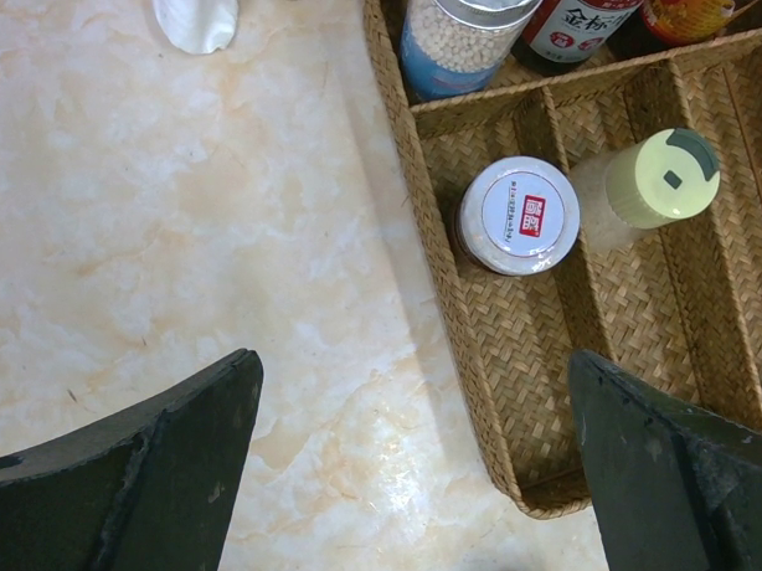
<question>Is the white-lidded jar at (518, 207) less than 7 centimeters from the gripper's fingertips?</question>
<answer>no</answer>
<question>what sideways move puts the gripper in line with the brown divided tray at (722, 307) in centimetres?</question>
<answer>19.8 centimeters to the right</answer>
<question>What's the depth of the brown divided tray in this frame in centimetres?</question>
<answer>34.0 centimeters</answer>
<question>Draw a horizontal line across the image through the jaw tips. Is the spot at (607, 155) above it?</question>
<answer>yes</answer>
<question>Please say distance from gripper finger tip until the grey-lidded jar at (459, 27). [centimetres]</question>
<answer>16.6 centimeters</answer>
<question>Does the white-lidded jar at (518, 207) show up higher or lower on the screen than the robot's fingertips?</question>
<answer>higher</answer>
